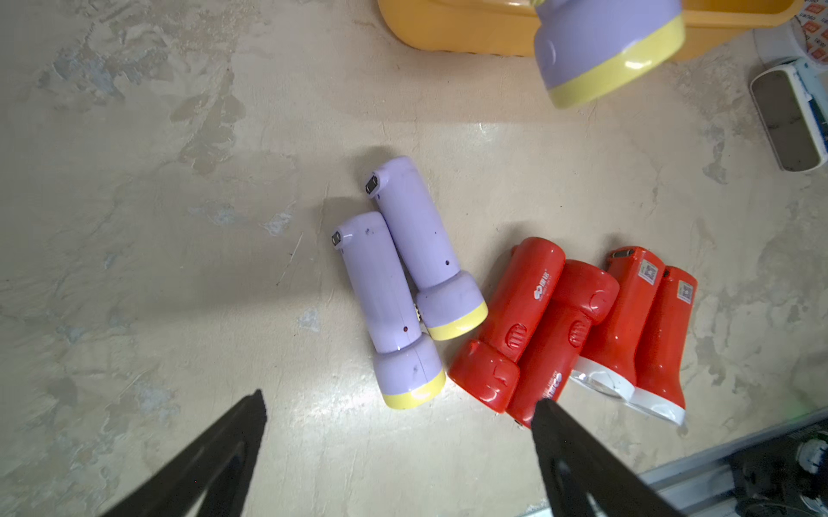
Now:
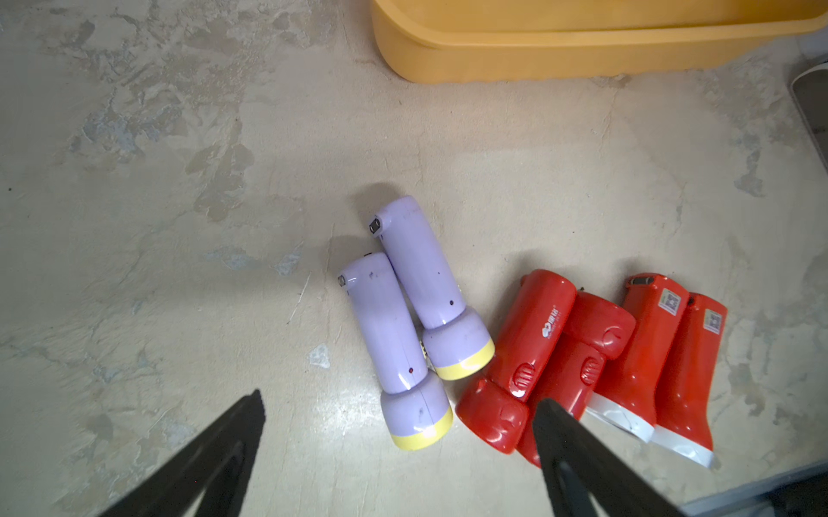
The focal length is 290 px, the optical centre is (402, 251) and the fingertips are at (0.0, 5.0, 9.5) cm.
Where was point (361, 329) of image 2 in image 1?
[355, 289]
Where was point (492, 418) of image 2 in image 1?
[485, 378]
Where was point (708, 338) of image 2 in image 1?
[681, 307]
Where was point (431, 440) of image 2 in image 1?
[424, 399]
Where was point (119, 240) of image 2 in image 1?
[91, 187]
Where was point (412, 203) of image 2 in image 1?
[410, 163]
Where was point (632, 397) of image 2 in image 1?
[615, 360]
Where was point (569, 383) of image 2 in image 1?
[558, 345]
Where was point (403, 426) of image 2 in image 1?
[397, 385]
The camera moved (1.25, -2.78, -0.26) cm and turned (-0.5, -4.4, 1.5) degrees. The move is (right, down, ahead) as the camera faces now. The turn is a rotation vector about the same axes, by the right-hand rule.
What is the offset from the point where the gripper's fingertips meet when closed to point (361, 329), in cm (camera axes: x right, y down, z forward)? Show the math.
Same point in image 1: (355, 289)
Lens distortion: small
Corrected for the turn = (355, 289) rotated by (0.5, 4.4, -1.5) degrees = (379, 287)
Parallax in y = 287 - 329 = -42 px
Pixels from centre = 287 - 251 = 36 px
Depth = (focal length * move down - pixels from centre * move ahead) / parallax = (290 * (-2.78) - 36 * (-0.26)) / (-42) = (-806.2 - (-9.36)) / (-42) = -796.84 / (-42) = 19.0 cm
Right of the camera ~ -2.6 cm
Down from the camera ~ 4.8 cm
From the fingertips = (right, down, depth) - fingertips = (-2.6, 4.8, 19.0) - (0.0, 5.0, 9.5) = (-2.6, -0.2, 9.5) cm
Between the fingers? no
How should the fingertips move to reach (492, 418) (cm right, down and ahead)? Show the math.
Same point in image 1: (485, 378)
Lens distortion: small
Corrected for the turn = (485, 378) rotated by (0.5, 4.4, -1.5) degrees = (513, 376)
Parallax in y = 376 - 418 = -42 px
Pixels from centre = 376 - 251 = 125 px
Depth = (focal length * move down - pixels from centre * move ahead) / parallax = (290 * (-2.78) - 125 * (-0.26)) / (-42) = (-806.2 - (-32.5)) / (-42) = -773.7 / (-42) = 18.4 cm
Right of the camera ~ 5.8 cm
Down from the camera ~ 10.0 cm
From the fingertips = (right, down, depth) - fingertips = (5.8, 10.0, 18.4) - (0.0, 5.0, 9.5) = (5.8, 5.0, 8.9) cm
Between the fingers? no
